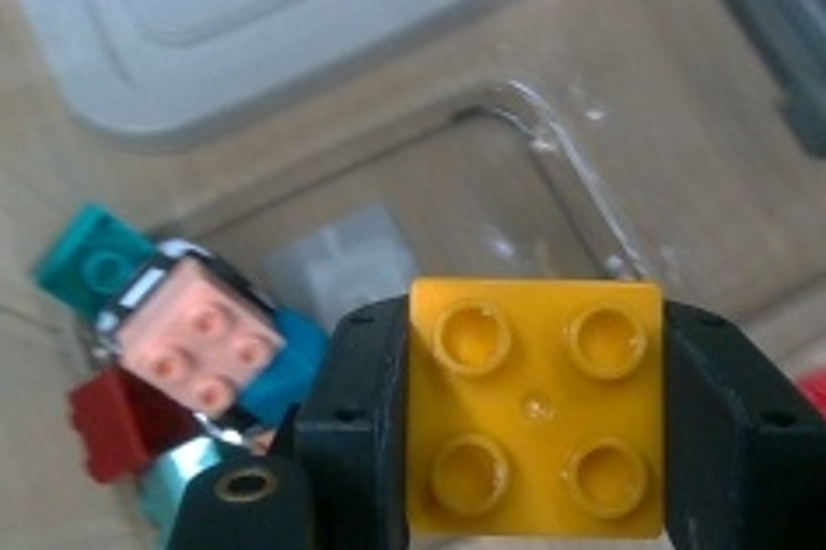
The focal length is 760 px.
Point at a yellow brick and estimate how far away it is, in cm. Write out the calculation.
Location: (533, 355)
Edge pixels: (535, 282), (535, 534)
Span in pixels = 534 − 282 = 252 px
Physical span ≈ 3.3 cm
Depth = focal length × physical span ÷ span in pixels = 760 × 3.3 ÷ 252 = 10.0 cm
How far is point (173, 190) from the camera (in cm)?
28.6
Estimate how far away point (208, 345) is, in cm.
20.9
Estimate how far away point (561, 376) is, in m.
0.10
